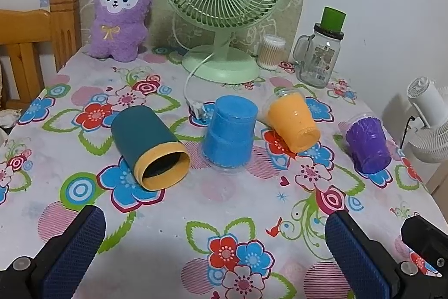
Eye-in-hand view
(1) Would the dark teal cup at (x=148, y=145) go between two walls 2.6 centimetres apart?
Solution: no
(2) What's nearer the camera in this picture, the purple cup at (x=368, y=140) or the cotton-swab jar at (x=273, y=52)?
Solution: That's the purple cup.
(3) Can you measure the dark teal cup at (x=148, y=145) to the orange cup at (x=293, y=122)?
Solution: The distance is about 21.1 centimetres.
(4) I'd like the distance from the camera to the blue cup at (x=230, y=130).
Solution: About 31.3 centimetres.
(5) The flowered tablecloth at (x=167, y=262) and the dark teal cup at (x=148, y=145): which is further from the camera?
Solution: It would be the dark teal cup.
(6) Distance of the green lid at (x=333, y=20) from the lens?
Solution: I'd estimate 50.5 centimetres.
